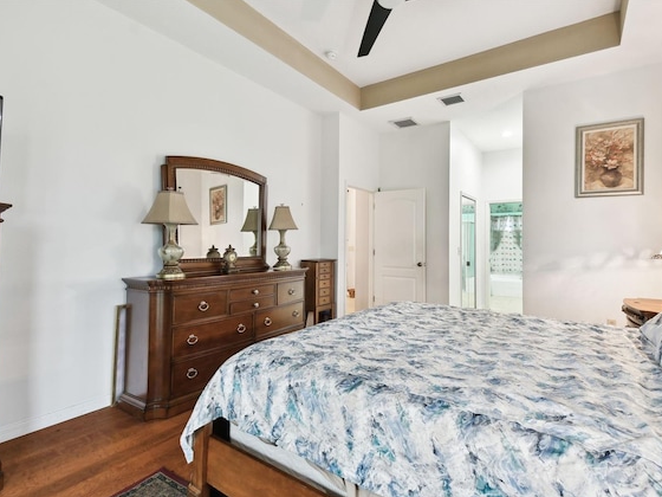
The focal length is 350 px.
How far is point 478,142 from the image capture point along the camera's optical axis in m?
5.81

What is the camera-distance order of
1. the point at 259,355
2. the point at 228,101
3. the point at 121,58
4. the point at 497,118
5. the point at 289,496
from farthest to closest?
the point at 497,118
the point at 228,101
the point at 121,58
the point at 259,355
the point at 289,496

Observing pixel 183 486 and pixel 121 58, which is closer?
pixel 183 486

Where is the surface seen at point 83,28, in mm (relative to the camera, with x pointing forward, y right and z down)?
(2538, -1702, -1514)

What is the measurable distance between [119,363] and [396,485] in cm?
241

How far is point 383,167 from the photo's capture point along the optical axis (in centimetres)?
533

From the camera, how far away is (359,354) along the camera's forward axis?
4.93 ft

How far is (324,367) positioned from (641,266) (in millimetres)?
3480

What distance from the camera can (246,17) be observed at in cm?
297

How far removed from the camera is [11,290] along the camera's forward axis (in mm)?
2218

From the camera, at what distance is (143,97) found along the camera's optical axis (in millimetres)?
2868

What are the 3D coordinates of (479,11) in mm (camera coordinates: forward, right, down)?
(2925, 1258, -2000)

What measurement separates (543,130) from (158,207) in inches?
149

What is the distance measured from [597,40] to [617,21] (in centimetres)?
18

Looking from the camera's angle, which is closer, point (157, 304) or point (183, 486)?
point (183, 486)

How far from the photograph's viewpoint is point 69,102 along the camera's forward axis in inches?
97.3

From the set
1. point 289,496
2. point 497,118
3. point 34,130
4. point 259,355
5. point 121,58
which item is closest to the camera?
point 289,496

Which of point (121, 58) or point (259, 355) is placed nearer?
point (259, 355)

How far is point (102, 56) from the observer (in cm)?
263

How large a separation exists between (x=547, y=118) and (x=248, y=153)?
3.18 m

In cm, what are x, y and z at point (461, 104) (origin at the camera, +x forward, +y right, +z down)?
(416, 157, -172)

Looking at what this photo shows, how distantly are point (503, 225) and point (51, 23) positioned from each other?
675 centimetres

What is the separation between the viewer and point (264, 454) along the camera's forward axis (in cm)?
139
